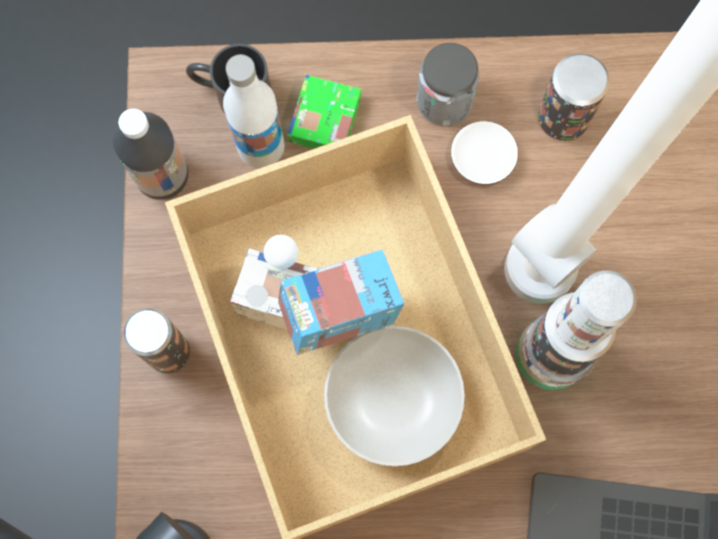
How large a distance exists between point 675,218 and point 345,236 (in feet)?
1.352

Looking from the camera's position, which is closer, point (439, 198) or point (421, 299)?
point (439, 198)

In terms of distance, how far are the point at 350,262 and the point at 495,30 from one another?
1.365m

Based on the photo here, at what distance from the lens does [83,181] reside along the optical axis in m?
2.307

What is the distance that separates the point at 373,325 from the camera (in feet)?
3.960

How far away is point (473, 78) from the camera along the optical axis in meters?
1.272

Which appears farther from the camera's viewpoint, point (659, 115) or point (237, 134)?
point (237, 134)

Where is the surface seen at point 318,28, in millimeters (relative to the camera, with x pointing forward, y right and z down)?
(2394, -92, -540)

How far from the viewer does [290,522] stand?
4.025 feet

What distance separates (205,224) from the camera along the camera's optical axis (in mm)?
1314

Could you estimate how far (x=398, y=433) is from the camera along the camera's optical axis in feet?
4.143

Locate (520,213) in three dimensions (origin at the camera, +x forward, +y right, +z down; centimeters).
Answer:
(133.7, 20.3, -7.0)

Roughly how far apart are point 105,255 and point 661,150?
155.8 centimetres

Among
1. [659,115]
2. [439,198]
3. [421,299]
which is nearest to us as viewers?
[659,115]

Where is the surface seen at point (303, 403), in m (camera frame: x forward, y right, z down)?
(1.277, -0.066, 0.160)

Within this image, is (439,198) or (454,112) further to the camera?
(454,112)

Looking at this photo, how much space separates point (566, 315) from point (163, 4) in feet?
5.363

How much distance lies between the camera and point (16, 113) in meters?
2.348

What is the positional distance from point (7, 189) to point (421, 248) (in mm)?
1296

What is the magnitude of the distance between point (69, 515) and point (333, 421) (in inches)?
43.44

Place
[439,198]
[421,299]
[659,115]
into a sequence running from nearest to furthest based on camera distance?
[659,115]
[439,198]
[421,299]

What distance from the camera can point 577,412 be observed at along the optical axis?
1275 millimetres

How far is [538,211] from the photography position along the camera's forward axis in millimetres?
1338
